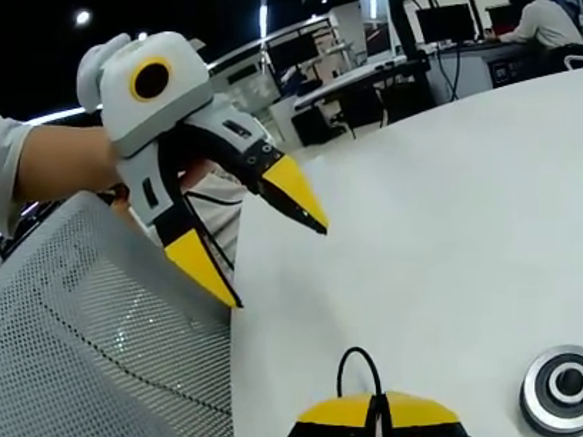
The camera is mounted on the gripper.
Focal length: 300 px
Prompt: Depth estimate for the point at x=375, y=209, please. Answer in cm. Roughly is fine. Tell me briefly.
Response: About 30 cm from the camera.

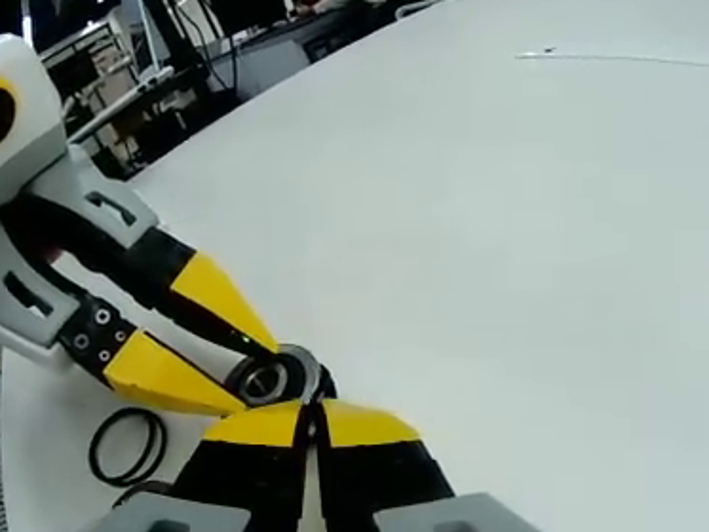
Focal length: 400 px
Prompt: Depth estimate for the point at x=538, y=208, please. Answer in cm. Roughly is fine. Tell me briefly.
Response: About 19 cm from the camera.

